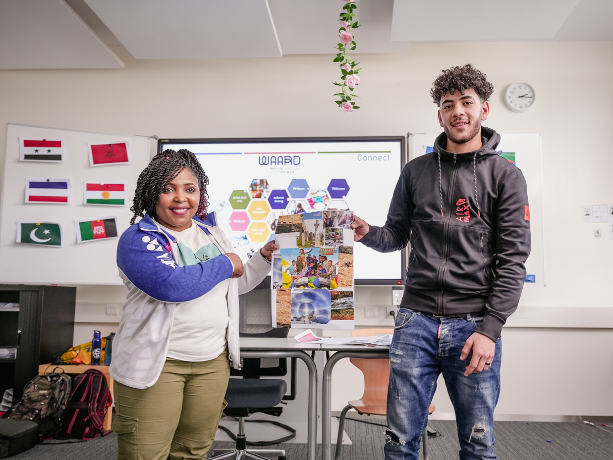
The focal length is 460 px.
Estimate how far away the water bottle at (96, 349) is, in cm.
332.8
